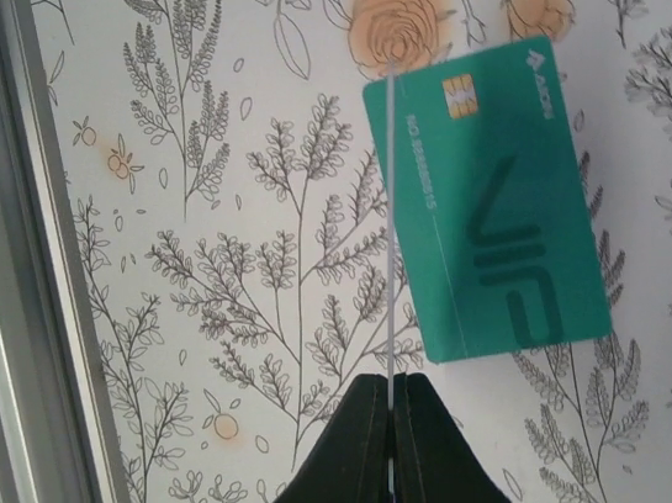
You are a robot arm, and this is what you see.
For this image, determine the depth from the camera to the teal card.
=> 151 millimeters from the camera.
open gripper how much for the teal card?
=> My estimate is 53 millimeters.
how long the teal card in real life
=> About 85 millimeters.
